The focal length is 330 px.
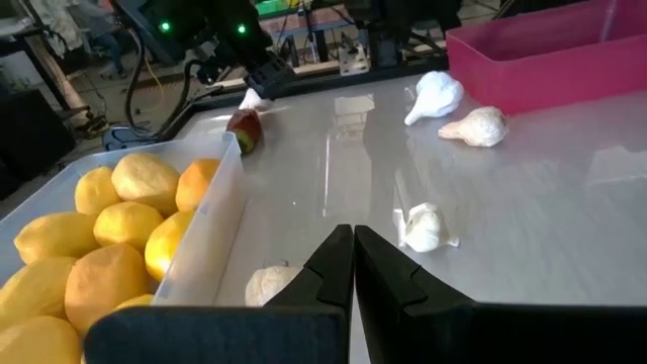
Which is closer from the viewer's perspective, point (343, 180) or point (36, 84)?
point (343, 180)

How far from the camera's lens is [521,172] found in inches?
11.76

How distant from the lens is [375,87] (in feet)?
1.756

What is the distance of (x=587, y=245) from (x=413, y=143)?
193mm

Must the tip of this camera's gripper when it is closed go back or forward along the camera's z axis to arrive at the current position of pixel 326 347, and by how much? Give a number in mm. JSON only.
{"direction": "back", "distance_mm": 74}

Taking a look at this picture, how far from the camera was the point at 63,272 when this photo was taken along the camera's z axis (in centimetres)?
24.1

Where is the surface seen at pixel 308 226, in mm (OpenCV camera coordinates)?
(-15, 38, 293)

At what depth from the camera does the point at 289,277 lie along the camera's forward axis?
203mm

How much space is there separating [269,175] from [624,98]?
1.356ft

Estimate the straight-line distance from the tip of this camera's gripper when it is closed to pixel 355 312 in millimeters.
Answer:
121

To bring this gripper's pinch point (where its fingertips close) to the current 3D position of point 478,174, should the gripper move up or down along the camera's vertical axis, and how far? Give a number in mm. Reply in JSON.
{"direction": "up", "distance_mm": 29}

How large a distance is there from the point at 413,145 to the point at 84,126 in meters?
4.059

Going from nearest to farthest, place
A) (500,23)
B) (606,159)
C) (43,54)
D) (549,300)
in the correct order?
(549,300) < (606,159) < (500,23) < (43,54)

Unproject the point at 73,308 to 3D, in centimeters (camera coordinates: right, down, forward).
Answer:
(-16.2, 8.0, 20.8)

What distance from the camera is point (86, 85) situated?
3967 millimetres

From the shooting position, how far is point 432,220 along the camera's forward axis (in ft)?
0.761

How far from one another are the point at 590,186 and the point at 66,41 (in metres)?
4.983

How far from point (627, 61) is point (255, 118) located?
1.441ft

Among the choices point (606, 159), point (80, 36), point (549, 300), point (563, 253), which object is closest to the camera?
point (549, 300)

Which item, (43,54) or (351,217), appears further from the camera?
(43,54)

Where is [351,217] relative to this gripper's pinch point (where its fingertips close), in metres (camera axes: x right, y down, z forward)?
(0.013, 0.010, 0.183)

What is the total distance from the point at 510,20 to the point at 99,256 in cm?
58.9

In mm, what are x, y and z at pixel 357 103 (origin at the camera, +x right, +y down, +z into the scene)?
(48, -124, 499)

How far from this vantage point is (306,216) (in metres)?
0.304

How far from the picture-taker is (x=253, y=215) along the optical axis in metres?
0.321

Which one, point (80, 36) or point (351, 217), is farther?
point (80, 36)

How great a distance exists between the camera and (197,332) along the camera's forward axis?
35 millimetres
